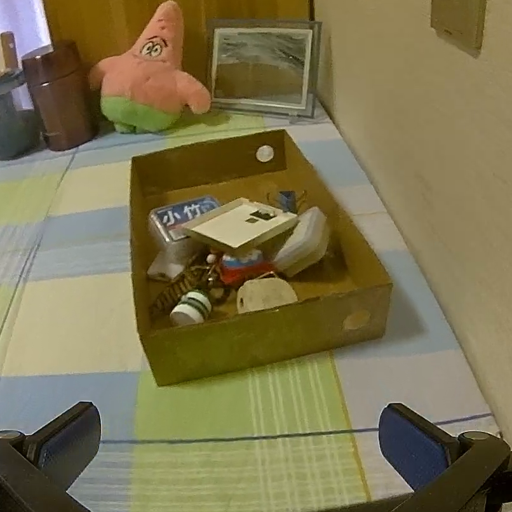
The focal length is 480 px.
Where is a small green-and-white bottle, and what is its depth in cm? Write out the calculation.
Position in the image: (192, 308)
Endpoints: (171, 311), (211, 304)
Apparent size = sqrt((211 - 171)^2 + (311 - 304)^2) = 41 px
Physical size ≈ 3.8 cm
Depth = focal length * physical size / apparent size = 480 * 3.8 / 41 = 44.5 cm
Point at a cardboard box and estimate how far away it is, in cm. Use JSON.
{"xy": [261, 345], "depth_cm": 39.0}
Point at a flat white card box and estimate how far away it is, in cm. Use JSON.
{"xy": [242, 230], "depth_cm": 46.8}
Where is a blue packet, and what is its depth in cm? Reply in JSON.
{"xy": [181, 219], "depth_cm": 50.1}
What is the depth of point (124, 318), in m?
0.469
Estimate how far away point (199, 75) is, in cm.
83.8
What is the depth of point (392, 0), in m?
0.423
